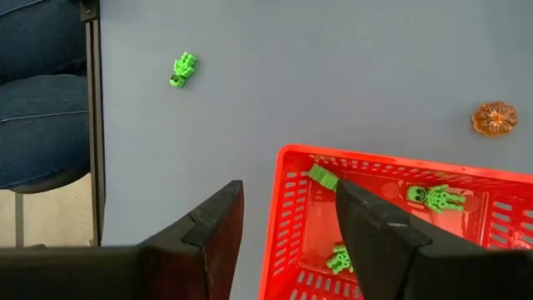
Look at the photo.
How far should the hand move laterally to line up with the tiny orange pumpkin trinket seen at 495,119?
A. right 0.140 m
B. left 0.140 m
A.

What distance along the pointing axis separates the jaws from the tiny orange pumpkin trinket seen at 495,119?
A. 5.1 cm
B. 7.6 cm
B.

